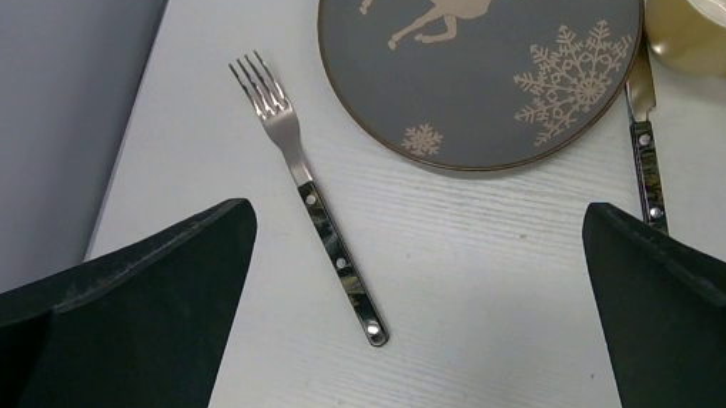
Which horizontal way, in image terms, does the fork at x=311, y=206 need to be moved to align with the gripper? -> Right
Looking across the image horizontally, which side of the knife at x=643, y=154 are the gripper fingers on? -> Left
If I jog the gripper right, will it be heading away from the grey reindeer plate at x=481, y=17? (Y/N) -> N
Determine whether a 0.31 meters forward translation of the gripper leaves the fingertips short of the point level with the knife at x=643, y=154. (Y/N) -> N
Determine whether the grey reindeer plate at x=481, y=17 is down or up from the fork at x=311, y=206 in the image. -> Up
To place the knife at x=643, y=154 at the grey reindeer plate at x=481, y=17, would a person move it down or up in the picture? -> Up
